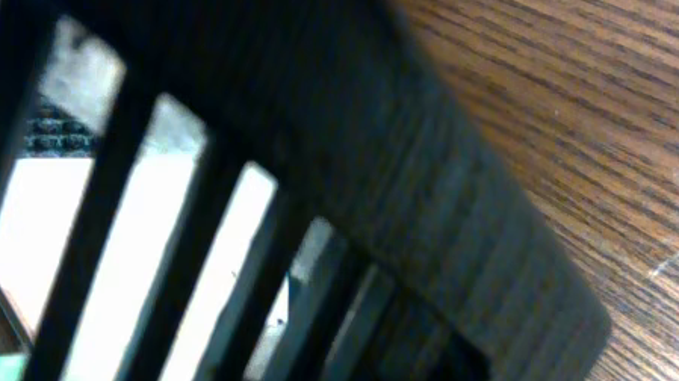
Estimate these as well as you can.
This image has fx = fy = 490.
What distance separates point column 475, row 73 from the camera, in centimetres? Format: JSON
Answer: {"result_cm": 10.0}
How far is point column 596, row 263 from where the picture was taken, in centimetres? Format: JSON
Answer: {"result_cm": 9.5}
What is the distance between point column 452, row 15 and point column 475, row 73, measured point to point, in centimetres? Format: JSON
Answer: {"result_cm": 1.3}
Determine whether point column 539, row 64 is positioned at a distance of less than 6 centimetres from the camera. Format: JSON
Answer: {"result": false}
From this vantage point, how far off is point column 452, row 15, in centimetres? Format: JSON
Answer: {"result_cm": 10.0}
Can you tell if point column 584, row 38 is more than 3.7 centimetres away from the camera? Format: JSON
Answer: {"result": true}
